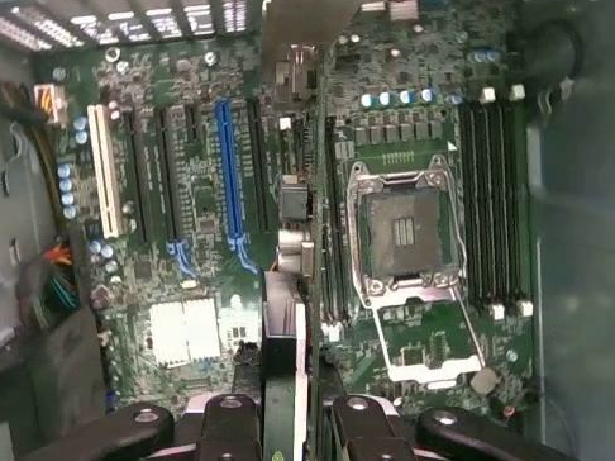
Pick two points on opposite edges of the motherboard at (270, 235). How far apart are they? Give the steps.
True size ≈ 31.3 cm
Edge pixels: (77, 272), (526, 186)
Size in the image = sqrt((526 - 77)^2 + (272 - 186)^2) = 457 px
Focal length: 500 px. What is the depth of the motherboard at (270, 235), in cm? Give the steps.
Depth = focal length * true size / size in the image = 500 * 31.3 / 457 = 34.2 cm
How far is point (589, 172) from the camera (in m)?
0.286
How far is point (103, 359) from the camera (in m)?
0.349
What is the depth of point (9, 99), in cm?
26.8
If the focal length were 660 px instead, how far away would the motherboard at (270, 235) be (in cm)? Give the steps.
Depth = focal length * true size / size in the image = 660 * 31.3 / 457 = 45.2 cm
